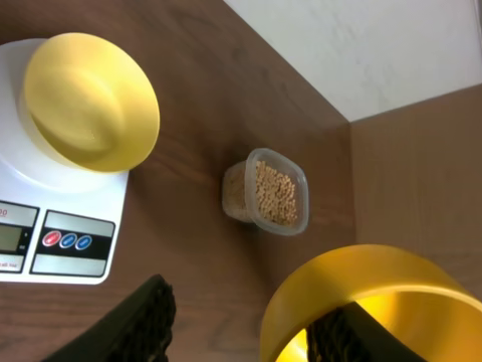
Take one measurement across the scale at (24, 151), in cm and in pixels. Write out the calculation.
Actual size ≈ 20.7 cm
Edges: (20, 282), (28, 39)
Size in pixels = √((28 − 20)² + (282 − 39)²) = 243 px
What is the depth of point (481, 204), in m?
0.754
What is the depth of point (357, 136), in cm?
100.2
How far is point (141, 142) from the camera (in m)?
0.316
